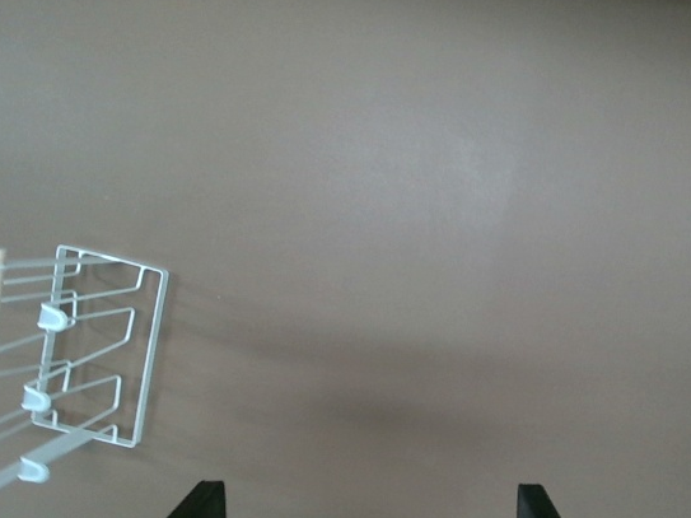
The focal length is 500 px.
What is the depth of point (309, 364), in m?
0.60
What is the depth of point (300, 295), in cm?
58.5
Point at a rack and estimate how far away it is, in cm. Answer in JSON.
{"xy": [93, 334], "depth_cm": 60.3}
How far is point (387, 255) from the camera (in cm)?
57.3
